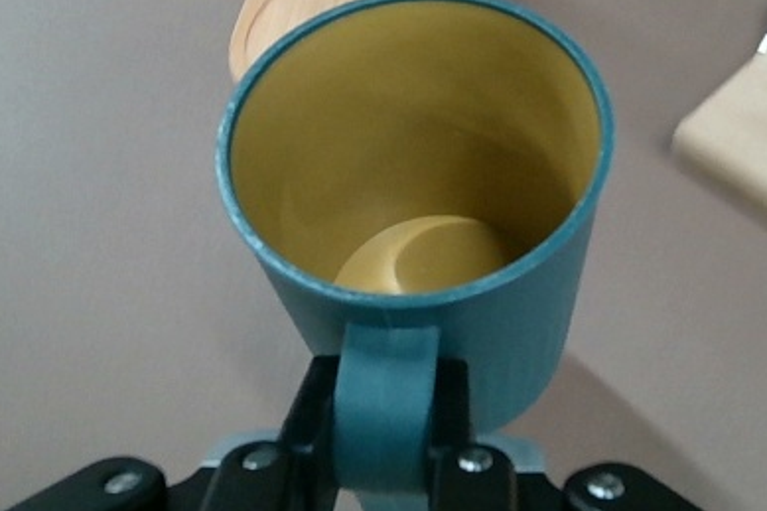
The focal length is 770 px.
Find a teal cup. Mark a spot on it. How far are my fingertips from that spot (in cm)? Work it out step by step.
Where the fingertips would meet: pixel (386, 433), depth ≈ 16.4 cm
Teal cup: pixel (417, 145), depth ≈ 21.8 cm
Forward = object depth - fingertip depth = 21.8 - 16.4 = 5.4 cm
Right of the fingertips ≈ 0.5 cm
Down from the fingertips ≈ -6.2 cm
Total distance = sqrt(forward^2 + right^2 + down^2) = sqrt(5.4^2 + 0.5^2 + (-6.2)^2) = 8.2 cm
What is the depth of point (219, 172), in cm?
15.4
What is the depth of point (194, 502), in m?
0.115
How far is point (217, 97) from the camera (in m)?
0.388
